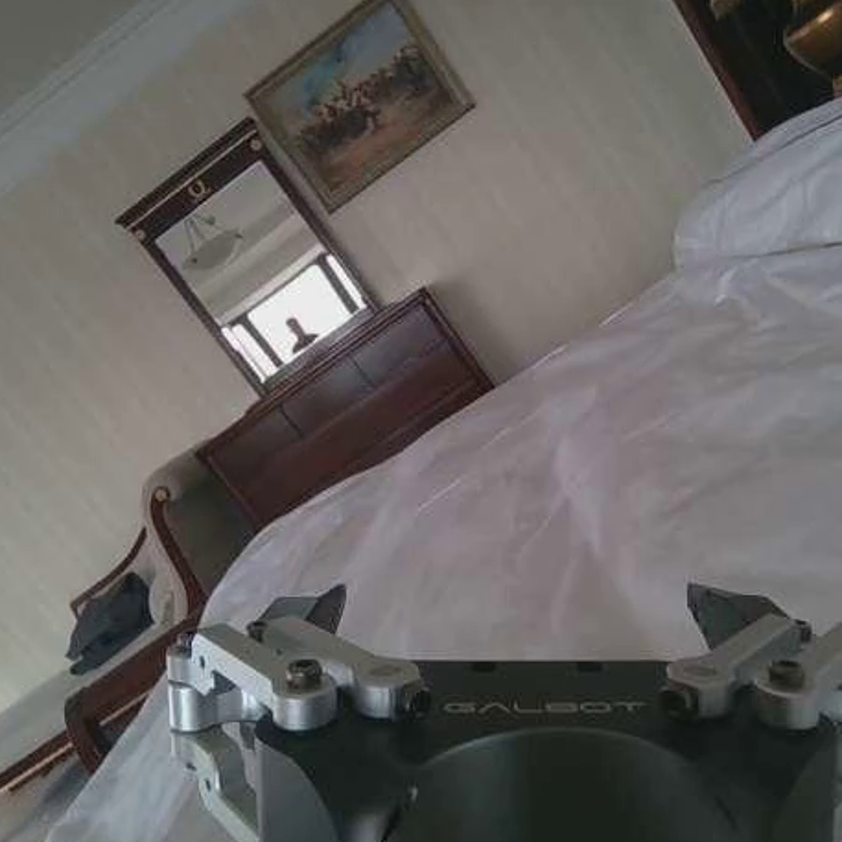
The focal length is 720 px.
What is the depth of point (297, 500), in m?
2.99
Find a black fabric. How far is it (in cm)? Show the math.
Position in the image: (113, 619)
Edges: (67, 655), (148, 591)
Span in pixels = sqrt((148 - 67)^2 + (655 - 591)^2) = 103 px
Real span ≈ 42.6 cm
Distance = focal length * real span / span in pixels = 720 * 42.6 / 103 = 297.8 cm
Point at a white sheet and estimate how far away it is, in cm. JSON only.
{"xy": [826, 428], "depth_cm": 47.7}
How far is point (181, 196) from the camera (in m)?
3.12
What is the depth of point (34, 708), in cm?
311.1
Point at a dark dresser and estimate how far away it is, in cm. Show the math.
Position in the image: (400, 373)
Edges: (232, 491), (455, 335)
Span in pixels = sqrt((455 - 232)^2 + (491 - 335)^2) = 272 px
Real span ≈ 112.1 cm
Distance = focal length * real span / span in pixels = 720 * 112.1 / 272 = 296.7 cm
